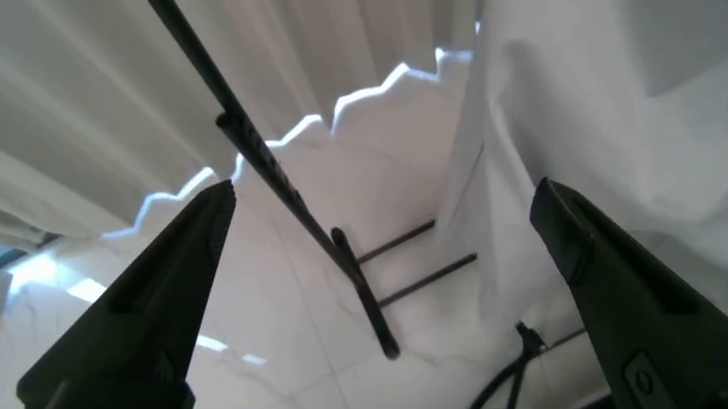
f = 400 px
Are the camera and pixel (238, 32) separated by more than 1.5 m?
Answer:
no
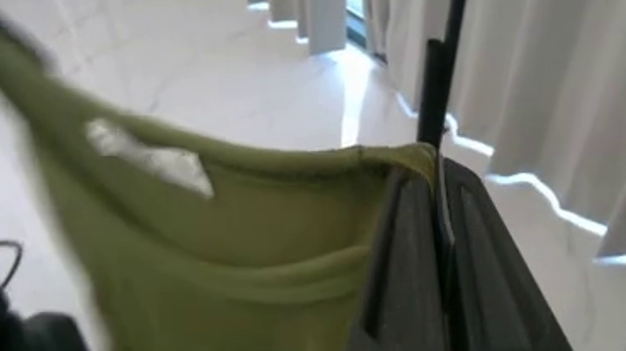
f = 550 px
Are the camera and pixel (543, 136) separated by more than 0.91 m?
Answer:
yes
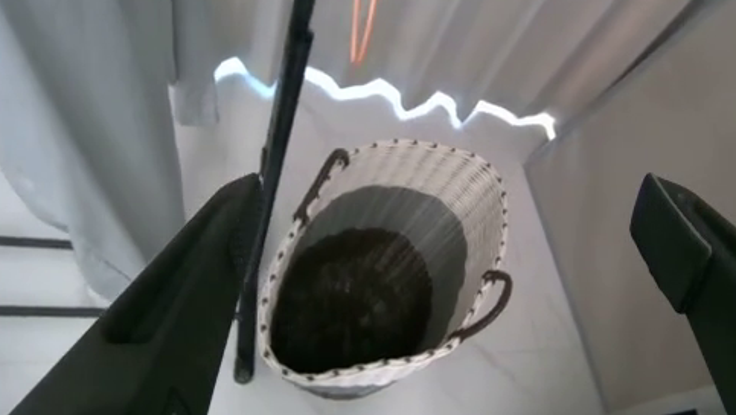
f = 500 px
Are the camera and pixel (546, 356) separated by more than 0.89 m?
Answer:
yes
